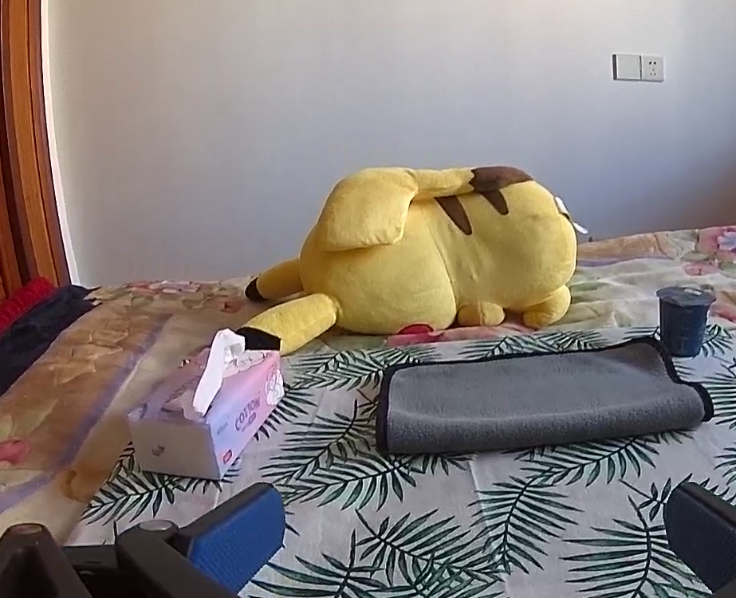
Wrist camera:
How far off is point <164, 8> from whoever took this picture? -> 1.69 m
Which is closer to where the photo was taken from, point <706, 411> or point <286, 49>? -> Point <706, 411>
Depth estimate for point <650, 218>, please. -> 1.79 m
